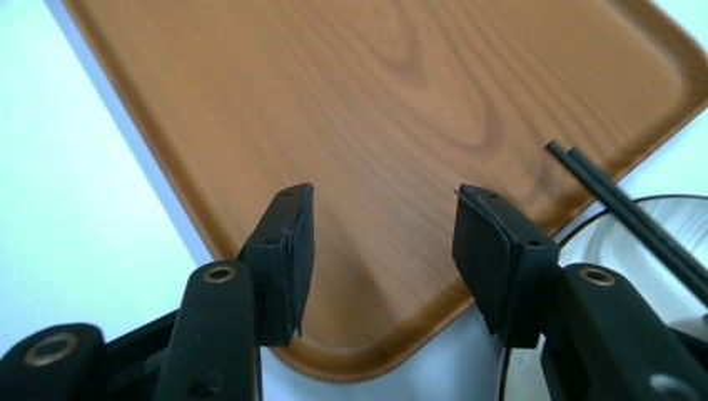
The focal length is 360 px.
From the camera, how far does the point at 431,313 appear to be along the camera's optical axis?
13.7 cm

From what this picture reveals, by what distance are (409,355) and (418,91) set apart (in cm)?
11.7

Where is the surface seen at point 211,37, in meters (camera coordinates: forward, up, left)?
(0.169, 0.076, 0.067)

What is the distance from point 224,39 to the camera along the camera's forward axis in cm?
17.0

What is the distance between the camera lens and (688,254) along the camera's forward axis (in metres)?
0.117

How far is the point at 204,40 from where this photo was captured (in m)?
0.168

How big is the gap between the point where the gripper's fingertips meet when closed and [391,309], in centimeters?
4.4

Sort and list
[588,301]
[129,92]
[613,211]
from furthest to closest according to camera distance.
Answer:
[129,92] > [613,211] > [588,301]

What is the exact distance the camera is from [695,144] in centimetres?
18.8

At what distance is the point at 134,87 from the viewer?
156mm

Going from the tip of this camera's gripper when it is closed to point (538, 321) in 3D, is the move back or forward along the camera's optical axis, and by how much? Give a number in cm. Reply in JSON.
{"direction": "back", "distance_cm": 3.7}

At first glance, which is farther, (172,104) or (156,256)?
(172,104)

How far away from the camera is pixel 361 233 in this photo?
0.147 m

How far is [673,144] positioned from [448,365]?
0.545ft

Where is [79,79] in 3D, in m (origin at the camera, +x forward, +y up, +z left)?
(0.154, 0.052, 0.117)

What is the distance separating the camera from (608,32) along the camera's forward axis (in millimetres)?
205

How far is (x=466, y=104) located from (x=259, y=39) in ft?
0.341

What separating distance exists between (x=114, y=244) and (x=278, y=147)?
0.072m

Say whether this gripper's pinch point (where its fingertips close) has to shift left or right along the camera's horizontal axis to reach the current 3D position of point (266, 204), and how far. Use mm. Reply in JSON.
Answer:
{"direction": "left", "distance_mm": 44}

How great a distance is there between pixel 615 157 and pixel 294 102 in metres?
0.156

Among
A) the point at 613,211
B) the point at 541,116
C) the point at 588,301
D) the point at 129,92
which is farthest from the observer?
the point at 541,116

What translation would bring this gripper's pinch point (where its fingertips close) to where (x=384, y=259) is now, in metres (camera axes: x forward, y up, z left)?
(0.032, -0.017, -0.004)

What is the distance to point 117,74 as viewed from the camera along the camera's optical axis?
15.7 cm

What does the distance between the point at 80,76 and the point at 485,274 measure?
0.583 feet

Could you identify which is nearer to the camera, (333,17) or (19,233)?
(19,233)

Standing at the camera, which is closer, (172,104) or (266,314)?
(266,314)

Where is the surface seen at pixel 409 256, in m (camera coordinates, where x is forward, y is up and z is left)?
(0.146, -0.023, -0.023)
